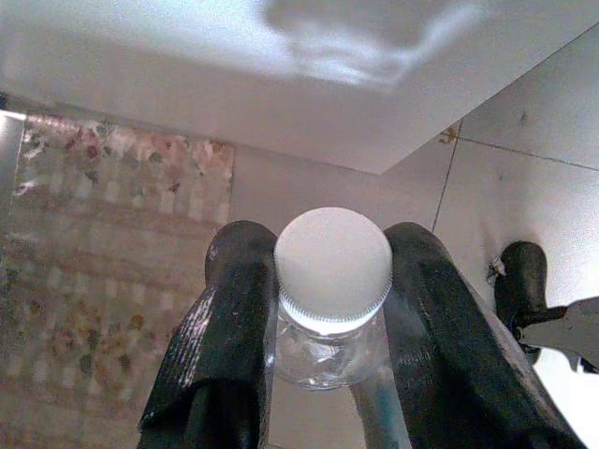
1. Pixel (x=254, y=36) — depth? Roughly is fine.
7 in
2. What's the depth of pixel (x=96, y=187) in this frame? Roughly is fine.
26 in
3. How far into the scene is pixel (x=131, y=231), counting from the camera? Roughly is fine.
26 in
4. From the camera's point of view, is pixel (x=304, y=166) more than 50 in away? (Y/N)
N
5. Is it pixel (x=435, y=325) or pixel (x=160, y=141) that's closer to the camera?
pixel (x=435, y=325)
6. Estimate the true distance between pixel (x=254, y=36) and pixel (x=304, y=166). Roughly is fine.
17 in
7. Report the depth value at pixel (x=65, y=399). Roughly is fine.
27 in
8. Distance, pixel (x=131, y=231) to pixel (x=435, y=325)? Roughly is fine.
26 in
